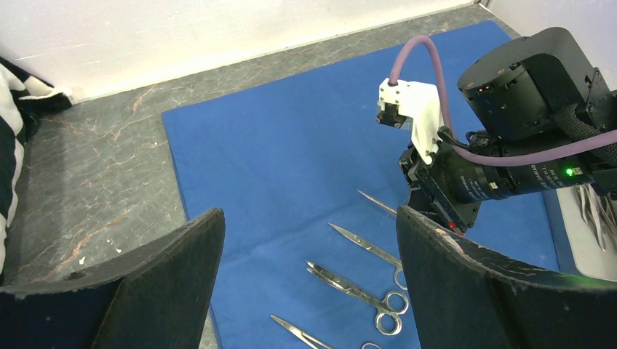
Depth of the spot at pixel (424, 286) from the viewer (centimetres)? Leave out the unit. 11.1
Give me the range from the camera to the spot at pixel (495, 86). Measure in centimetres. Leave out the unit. 21.4
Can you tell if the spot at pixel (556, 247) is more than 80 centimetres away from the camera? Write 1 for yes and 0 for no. 0
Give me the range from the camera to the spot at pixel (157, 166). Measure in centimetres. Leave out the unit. 50.1
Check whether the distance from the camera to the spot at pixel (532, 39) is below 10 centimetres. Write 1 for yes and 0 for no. 0
